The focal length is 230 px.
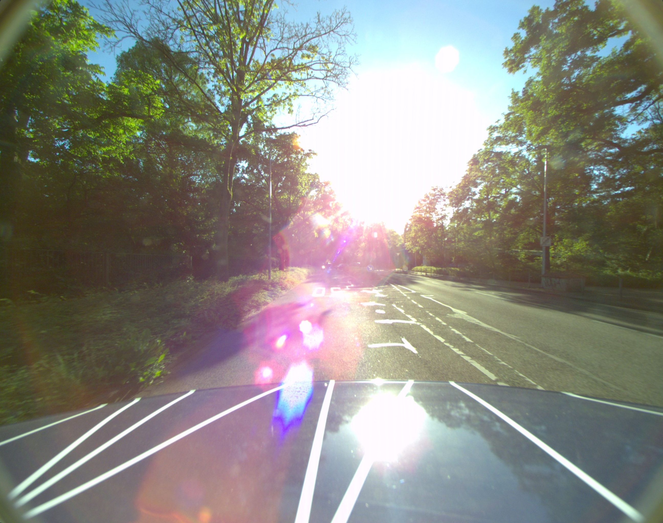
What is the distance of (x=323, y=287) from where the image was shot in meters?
15.5

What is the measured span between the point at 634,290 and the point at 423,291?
11.3 meters

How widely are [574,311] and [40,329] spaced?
14.2m

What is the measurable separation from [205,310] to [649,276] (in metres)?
22.2

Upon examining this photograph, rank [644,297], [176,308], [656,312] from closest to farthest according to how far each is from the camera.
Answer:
1. [176,308]
2. [656,312]
3. [644,297]

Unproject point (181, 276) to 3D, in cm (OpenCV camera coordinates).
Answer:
(-804, 68, 1242)

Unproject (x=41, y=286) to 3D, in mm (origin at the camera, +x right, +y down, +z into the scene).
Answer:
(-7884, 605, 6307)

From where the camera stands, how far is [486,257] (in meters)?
26.0

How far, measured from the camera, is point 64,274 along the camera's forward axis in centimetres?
691

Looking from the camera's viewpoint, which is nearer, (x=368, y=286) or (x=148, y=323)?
(x=148, y=323)

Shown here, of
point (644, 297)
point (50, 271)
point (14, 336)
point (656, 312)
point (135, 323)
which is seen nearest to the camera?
point (14, 336)

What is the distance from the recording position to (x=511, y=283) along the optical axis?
1943 cm

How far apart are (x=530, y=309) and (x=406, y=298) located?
4468 millimetres

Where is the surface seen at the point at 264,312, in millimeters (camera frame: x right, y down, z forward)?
(-2336, 1657, 7995)

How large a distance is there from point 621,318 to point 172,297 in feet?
45.1

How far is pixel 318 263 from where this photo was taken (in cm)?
7746

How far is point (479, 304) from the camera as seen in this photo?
9.70 m

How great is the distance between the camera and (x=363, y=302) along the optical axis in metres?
9.73

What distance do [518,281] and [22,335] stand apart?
2478 centimetres

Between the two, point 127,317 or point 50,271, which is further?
point 50,271

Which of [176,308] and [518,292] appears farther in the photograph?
[518,292]

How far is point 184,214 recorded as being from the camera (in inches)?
567

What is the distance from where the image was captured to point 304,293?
505 inches
